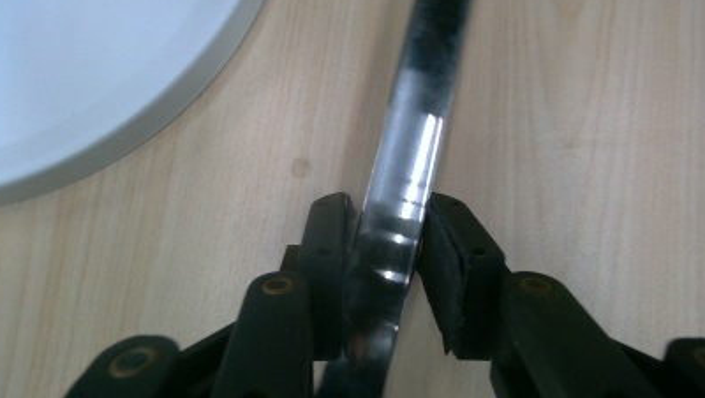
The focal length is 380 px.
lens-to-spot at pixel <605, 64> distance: 127 mm.
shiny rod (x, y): <416, 140>
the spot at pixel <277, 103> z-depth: 121 mm.
